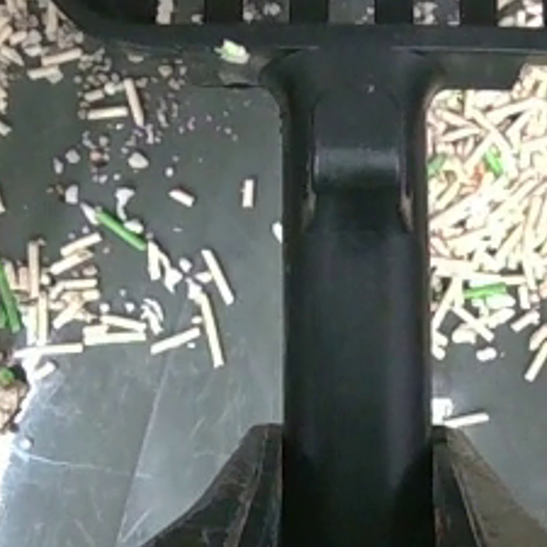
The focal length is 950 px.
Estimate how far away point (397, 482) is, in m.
0.131
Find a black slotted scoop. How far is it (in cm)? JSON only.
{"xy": [353, 83], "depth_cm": 15.0}
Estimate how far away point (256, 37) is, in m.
0.147
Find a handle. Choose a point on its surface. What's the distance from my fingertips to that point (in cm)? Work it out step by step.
Where the fingertips would meet: at (358, 456), depth ≈ 14.9 cm
Handle: at (358, 538), depth ≈ 12.8 cm
Ahead = object depth - fingertip depth = 12.8 - 14.9 = -2.1 cm
Right of the fingertips ≈ 0.0 cm
Down from the fingertips ≈ 0.8 cm
Total distance = √(ahead² + right² + down²) = √((-2.1)² + 0.0² + 0.8²) = 2.2 cm
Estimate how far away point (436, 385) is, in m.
0.192
